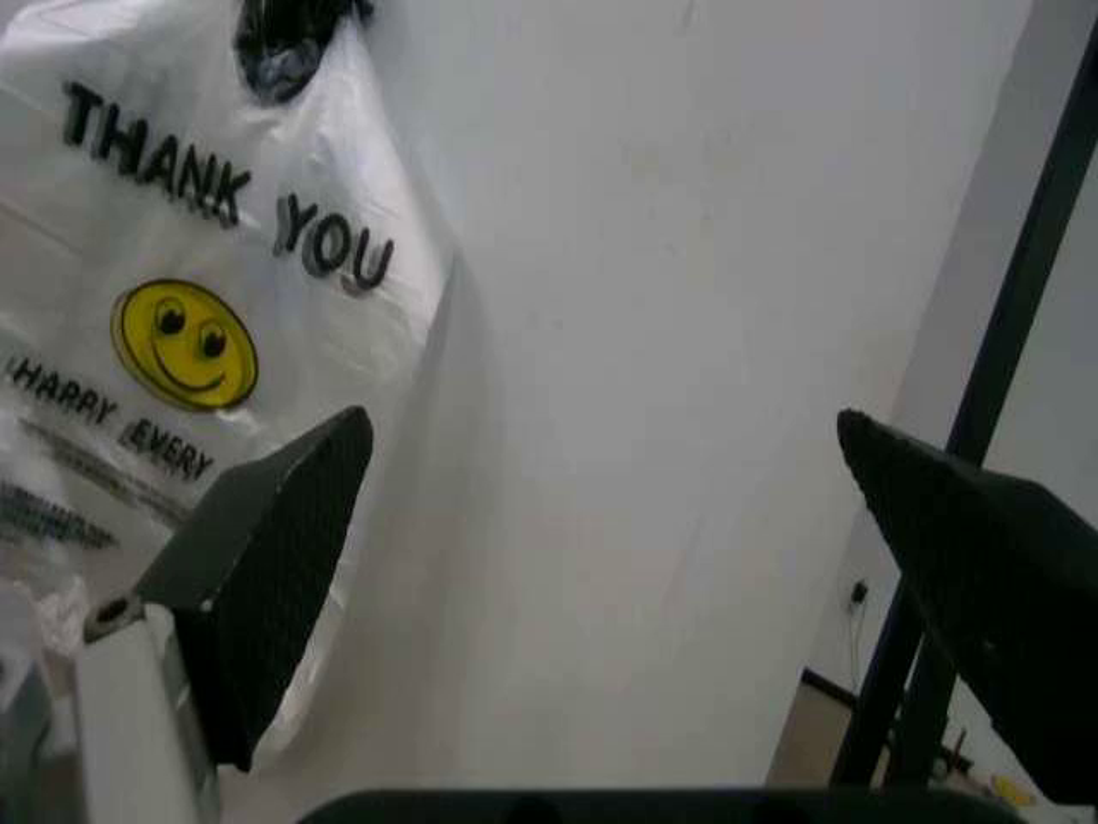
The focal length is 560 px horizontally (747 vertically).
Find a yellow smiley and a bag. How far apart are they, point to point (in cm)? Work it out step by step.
Yellow smiley: pixel (180, 342), depth: about 38.5 cm
Bag: pixel (227, 266), depth: about 38.3 cm
Difference in the image plane: about 5.2 cm
Depth difference = 38.5 - 38.3 = 0.2 cm
Straight-line distance = sqrt(difference in the image plane^2 + depth difference^2) = sqrt(5.2^2 + 0.2^2) = 5.2 cm
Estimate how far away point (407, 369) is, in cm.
37.4
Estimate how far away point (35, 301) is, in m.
0.385
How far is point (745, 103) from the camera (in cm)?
43.1
